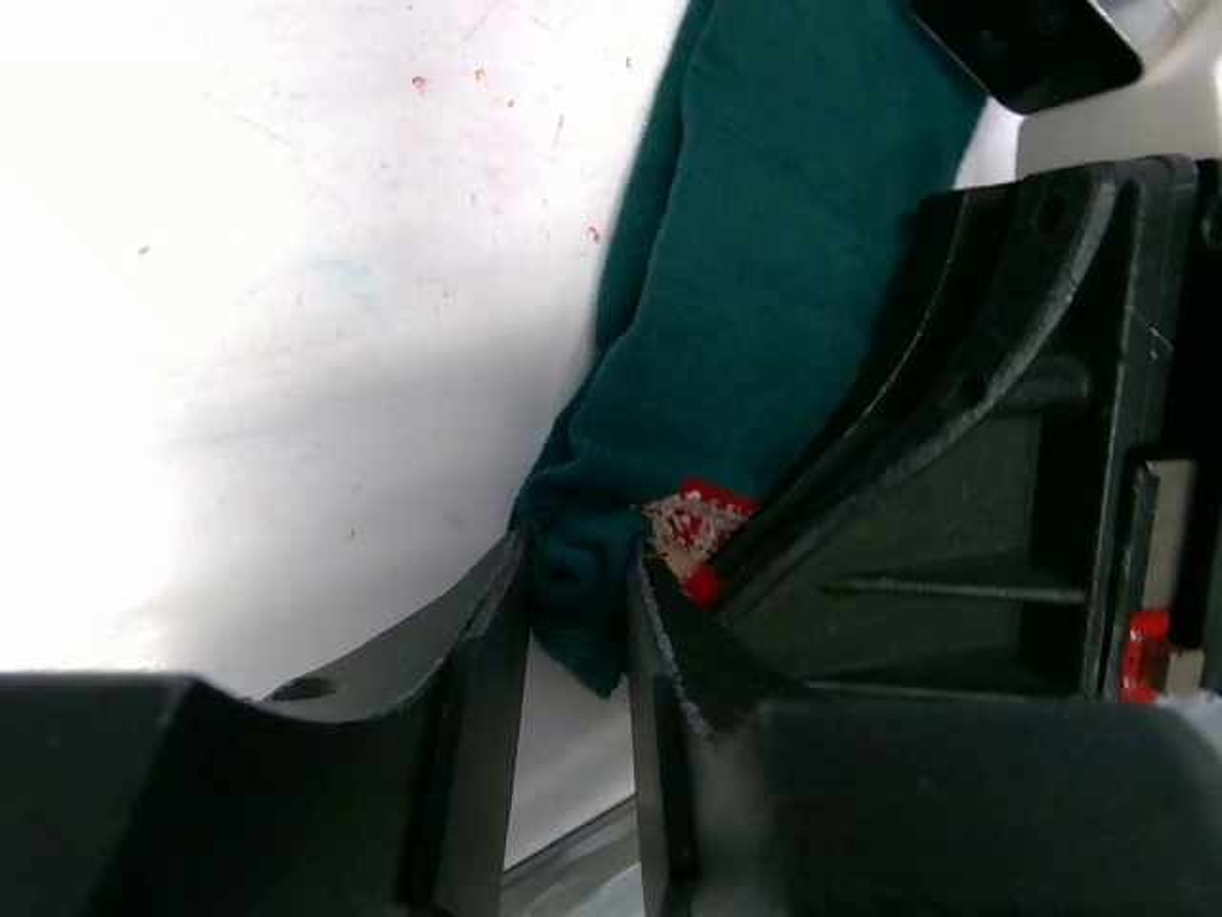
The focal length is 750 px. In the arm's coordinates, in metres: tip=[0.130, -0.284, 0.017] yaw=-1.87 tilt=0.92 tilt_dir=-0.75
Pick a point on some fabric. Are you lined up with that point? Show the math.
Fabric: pixel (808, 119)
Going straight down, the gripper lands at: (578, 552)
Gap right in the image ≈ 0.061 m
Gap up in the image ≈ 0.096 m
Image right, in the arm's axes = (cos(yaw), sin(yaw)) = (cos(-1.87), sin(-1.87)) = (-0.295, -0.956)
Image up, in the arm's axes = (-sin(yaw), cos(yaw)) = (0.956, -0.295)
Move = gap right × image right + gap up × image up = 0.061 × (-0.295, -0.956) + 0.096 × (0.956, -0.295) = (0.074, -0.087) m
Goal = tip + move = (0.130, -0.284) + (0.074, -0.087) = (0.204, -0.371) m
Length of the move = √(0.074² + (-0.087)²) = 0.114 m
Lined up (within 0.02 m)? 0.114 ≥ 0.02, so no
